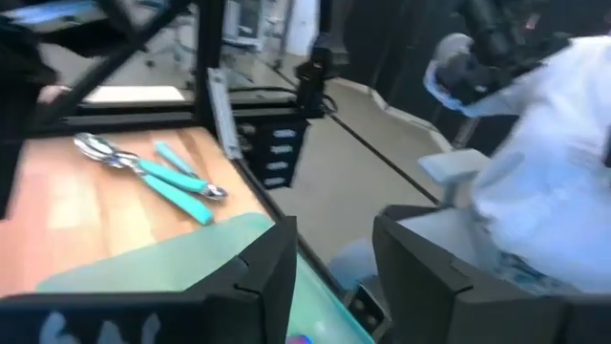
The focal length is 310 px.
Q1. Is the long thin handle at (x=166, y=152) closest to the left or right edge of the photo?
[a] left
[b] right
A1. [a] left

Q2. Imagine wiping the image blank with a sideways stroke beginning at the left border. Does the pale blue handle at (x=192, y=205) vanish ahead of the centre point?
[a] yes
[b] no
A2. [a] yes

